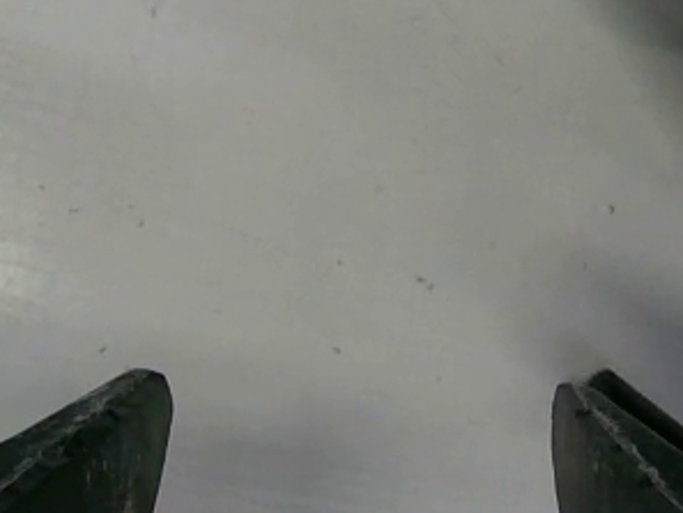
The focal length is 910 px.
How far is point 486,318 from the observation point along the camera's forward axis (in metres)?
0.276

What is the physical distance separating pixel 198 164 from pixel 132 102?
23mm

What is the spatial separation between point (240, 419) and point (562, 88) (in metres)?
0.150

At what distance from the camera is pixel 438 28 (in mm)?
276

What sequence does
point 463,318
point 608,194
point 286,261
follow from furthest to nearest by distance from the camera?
point 608,194
point 463,318
point 286,261

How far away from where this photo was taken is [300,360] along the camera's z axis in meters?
0.249

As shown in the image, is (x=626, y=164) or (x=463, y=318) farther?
(x=626, y=164)

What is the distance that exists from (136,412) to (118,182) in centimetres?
10.9

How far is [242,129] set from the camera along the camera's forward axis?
0.248 metres

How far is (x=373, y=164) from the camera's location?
264mm

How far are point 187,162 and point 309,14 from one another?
0.056 meters

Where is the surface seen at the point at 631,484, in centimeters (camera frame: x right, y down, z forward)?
(3.2, 2.5, 9.7)

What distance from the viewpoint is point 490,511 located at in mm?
271

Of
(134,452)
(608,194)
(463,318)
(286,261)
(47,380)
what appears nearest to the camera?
(134,452)

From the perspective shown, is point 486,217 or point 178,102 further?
point 486,217

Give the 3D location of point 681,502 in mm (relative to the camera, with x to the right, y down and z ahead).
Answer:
(35, 25, 89)

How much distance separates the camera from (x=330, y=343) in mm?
254

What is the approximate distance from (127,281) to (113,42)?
0.200ft

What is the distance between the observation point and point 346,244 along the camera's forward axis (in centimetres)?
25.8

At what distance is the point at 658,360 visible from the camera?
30.3cm

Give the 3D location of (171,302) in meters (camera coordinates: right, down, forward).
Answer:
(-0.044, 0.012, 0.236)

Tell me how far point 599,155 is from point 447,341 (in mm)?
86
